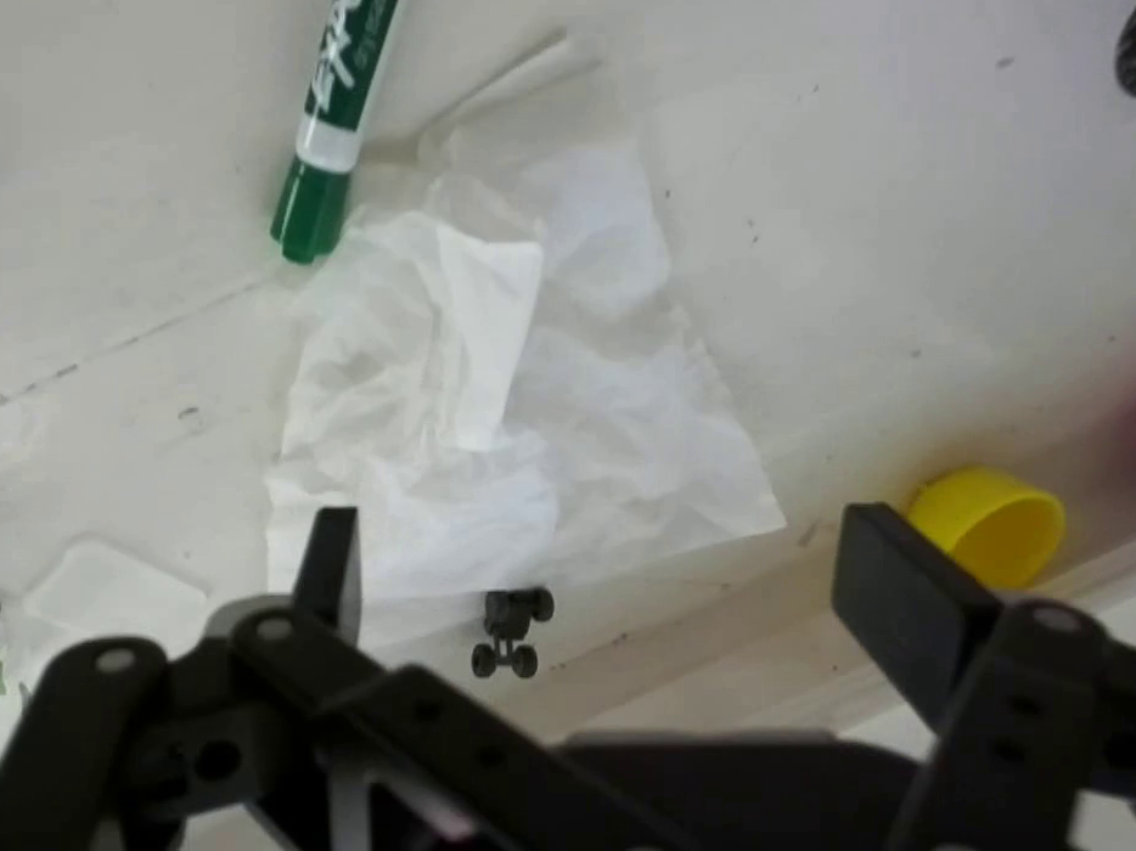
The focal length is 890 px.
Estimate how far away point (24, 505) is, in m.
0.283
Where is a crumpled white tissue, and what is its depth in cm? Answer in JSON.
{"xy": [491, 377], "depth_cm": 29.3}
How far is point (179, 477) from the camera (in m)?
0.291
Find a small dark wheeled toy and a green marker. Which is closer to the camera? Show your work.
Small dark wheeled toy: at (512, 632), depth ≈ 35.4 cm
Green marker: at (339, 111), depth ≈ 22.6 cm
Comparison: 22.6 < 35.4
Closer to the camera: green marker
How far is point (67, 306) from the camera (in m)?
0.252
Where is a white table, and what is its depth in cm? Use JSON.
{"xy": [114, 134], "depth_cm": 23.1}
